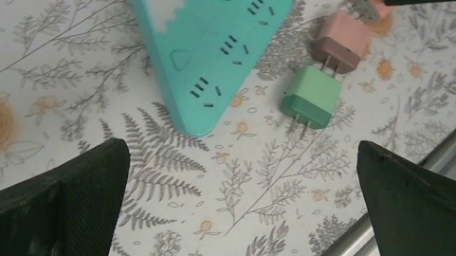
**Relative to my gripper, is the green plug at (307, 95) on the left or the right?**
Right

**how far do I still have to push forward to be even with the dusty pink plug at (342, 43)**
Roughly 0.177 m

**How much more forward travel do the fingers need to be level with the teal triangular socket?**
Roughly 0.136 m

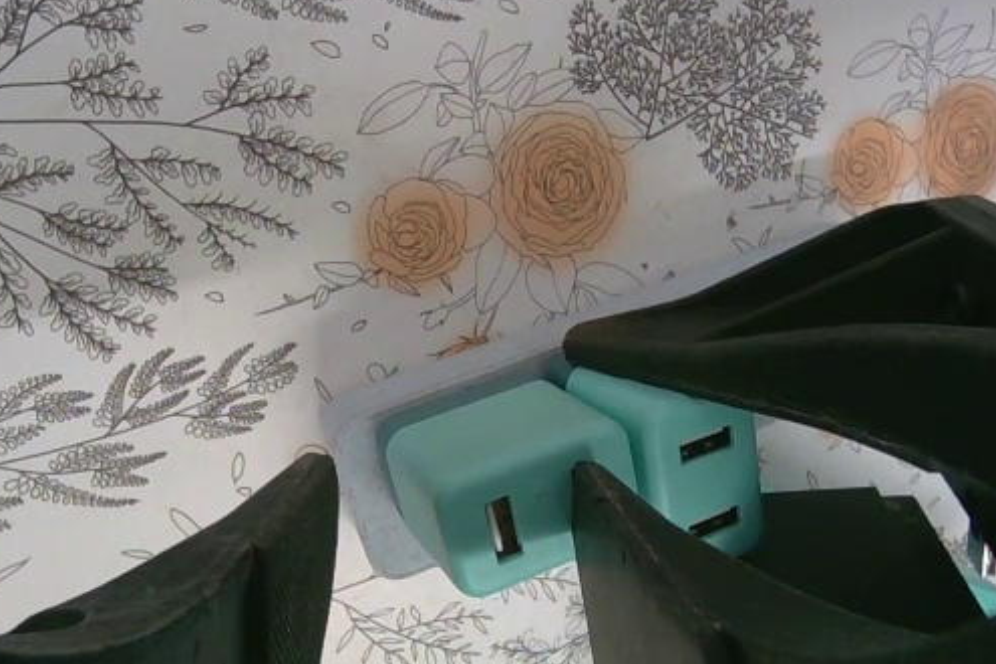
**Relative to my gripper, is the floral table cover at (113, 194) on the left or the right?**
Left

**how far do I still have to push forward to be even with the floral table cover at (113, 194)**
Roughly 0.063 m

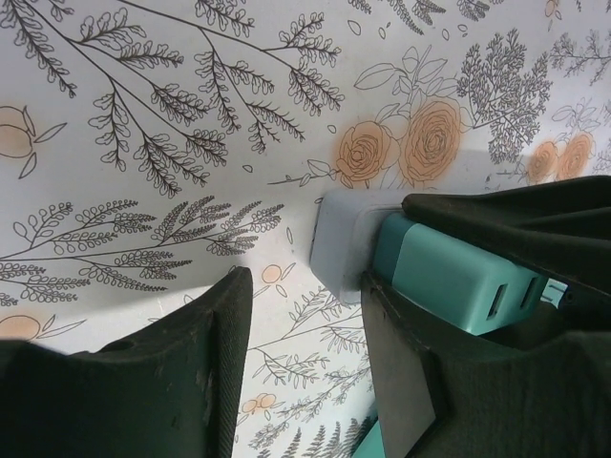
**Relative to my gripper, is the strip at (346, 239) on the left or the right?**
Right

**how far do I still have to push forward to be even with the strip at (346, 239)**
Roughly 0.008 m

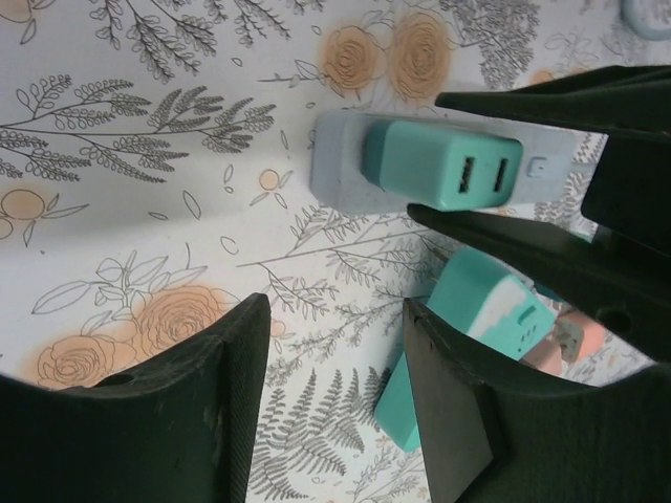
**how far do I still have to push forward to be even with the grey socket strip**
Roughly 0.048 m

